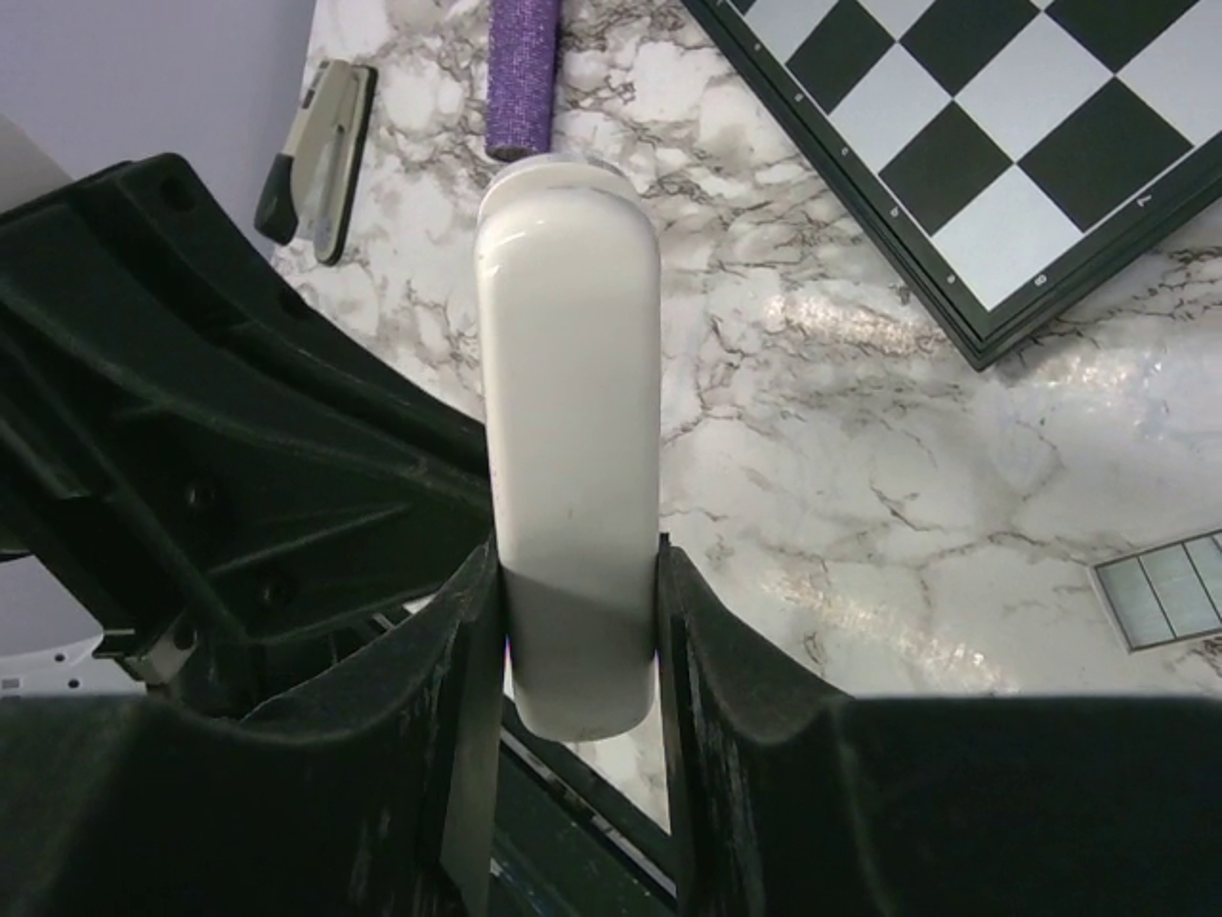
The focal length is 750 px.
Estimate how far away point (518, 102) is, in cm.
42.1
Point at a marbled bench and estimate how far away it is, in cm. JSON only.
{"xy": [802, 440], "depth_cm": 32.8}
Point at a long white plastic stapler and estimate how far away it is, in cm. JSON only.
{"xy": [568, 344], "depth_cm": 11.0}
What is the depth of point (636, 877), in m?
0.382
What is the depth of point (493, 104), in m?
0.427
